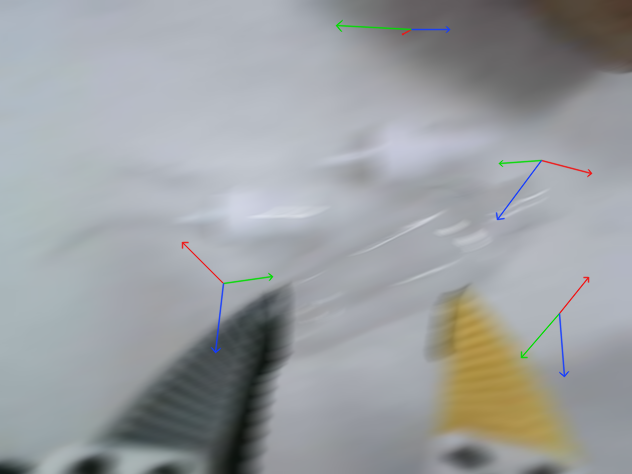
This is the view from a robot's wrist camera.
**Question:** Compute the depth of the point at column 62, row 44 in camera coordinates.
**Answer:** Approx. 7.7 inches

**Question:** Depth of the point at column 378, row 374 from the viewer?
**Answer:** Approx. 8.8 inches

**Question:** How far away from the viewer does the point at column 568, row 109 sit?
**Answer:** Approx. 6.8 inches

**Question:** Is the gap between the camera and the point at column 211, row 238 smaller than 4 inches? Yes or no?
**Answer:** No

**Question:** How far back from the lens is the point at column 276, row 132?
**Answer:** Approx. 7.6 inches

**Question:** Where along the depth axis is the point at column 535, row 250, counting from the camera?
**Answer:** Approx. 7.5 inches

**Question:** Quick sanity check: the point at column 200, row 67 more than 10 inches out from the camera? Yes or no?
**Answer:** No

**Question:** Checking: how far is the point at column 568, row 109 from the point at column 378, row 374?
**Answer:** Approx. 5.7 inches

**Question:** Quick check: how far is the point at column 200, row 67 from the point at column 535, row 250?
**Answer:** Approx. 6.4 inches

